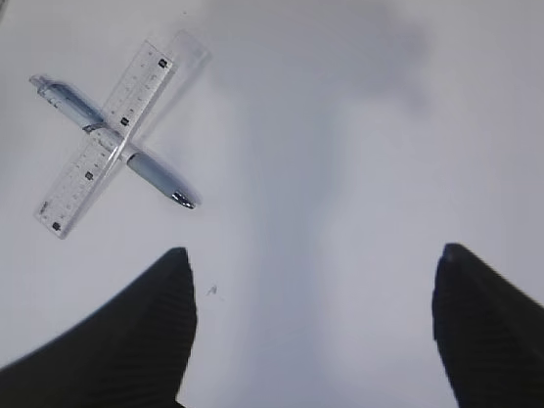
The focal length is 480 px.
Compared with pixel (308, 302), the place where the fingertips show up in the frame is higher.
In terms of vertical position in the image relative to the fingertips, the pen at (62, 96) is further up.
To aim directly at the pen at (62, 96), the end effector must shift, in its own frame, down.
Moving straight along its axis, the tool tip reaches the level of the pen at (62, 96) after 235 mm.
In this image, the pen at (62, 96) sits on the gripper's left.
